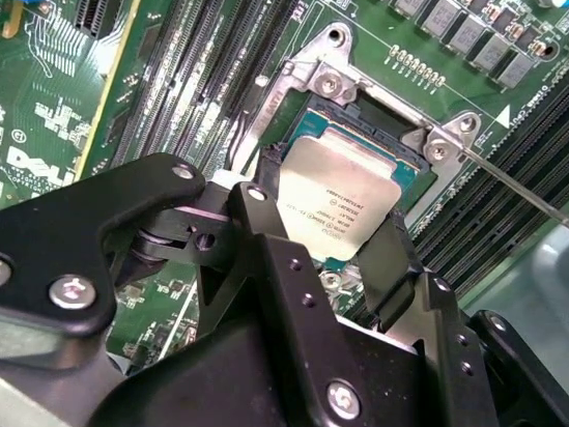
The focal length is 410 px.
The cpu at pixel (x=343, y=191) and the thin locking lever at pixel (x=511, y=183) are 5 cm apart.
Along the camera's viewing axis, the thin locking lever at pixel (x=511, y=183) is 12 cm out.
Ranking the cpu at pixel (x=343, y=191) and the spot at (x=452, y=5) by depth, the farther comes out as the cpu at pixel (x=343, y=191).
The camera sees the spot at (x=260, y=20) at a depth of 13 cm.
As for the spot at (x=157, y=312) and the spot at (x=561, y=134), the farther away is the spot at (x=157, y=312).
The distance from the spot at (x=181, y=170) to the spot at (x=452, y=5) is 9 cm.
